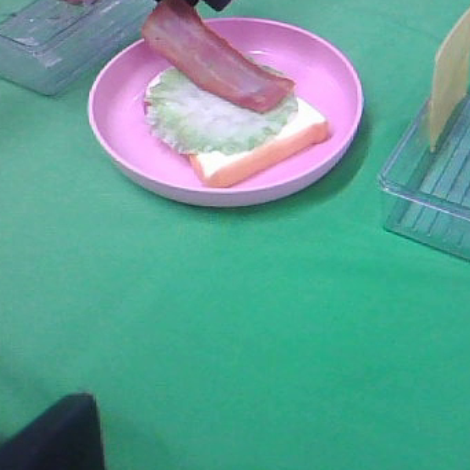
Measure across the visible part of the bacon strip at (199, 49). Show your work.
True size ≈ 11.7 cm
Edges: (152, 14), (274, 105)
Apparent size = √((274 − 152)² + (105 − 14)²) = 152 px
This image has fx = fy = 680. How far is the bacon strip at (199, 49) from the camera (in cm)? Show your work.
Distance = focal length × true size ÷ apparent size = 680 × 11.7 ÷ 152 = 52.3 cm
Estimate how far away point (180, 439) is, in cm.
37.1
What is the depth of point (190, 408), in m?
0.383
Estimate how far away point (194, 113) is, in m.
0.505
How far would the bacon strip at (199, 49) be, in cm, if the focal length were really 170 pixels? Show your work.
Distance = focal length × true size ÷ apparent size = 170 × 11.7 ÷ 152 = 13.1 cm
